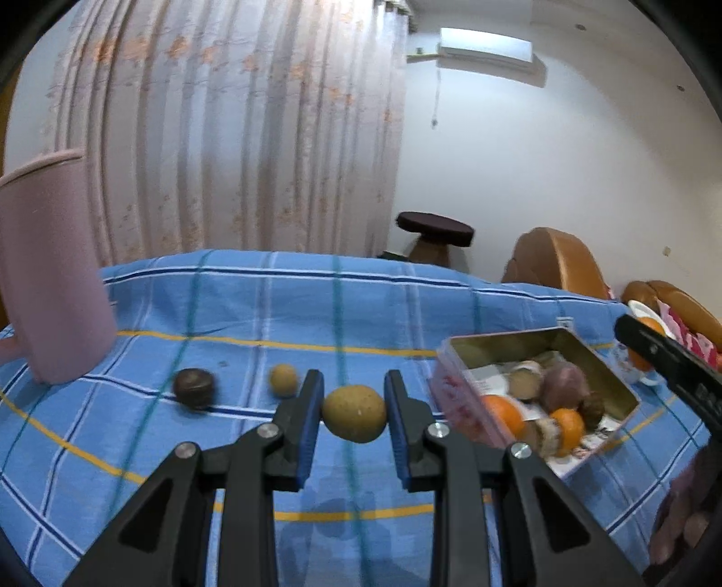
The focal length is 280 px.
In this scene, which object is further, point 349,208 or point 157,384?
point 349,208

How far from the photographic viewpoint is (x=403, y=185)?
2.33m

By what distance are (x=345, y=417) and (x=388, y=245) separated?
8.580 ft

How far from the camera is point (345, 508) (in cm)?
13.5

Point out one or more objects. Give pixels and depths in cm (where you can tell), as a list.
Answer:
- brownish-green fruit (354,413): 10.0 cm
- small tan fruit (283,380): 20.4 cm
- blue checked cloth (253,307): 27.1 cm
- dark round stool (436,228): 180.8 cm
- air conditioner (485,45)
- dark round fruit (195,387): 17.6 cm

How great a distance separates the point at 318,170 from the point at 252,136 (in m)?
0.50

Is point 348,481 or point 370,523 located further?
point 348,481

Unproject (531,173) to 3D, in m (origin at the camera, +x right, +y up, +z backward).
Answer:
(1.515, 1.152, -1.774)

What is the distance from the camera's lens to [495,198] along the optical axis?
2.03 metres

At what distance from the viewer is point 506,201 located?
1991 millimetres

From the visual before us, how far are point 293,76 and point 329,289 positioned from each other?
1.21m

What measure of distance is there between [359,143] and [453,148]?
911 mm

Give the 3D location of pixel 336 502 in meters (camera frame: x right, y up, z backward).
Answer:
(-0.010, -0.118, -0.138)

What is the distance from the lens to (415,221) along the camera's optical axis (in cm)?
184.9

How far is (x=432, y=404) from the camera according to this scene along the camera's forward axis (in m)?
0.22

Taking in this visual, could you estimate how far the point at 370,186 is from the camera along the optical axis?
1.94 meters

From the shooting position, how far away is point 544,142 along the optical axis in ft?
5.20

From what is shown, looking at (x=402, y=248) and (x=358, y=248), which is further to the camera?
(x=402, y=248)
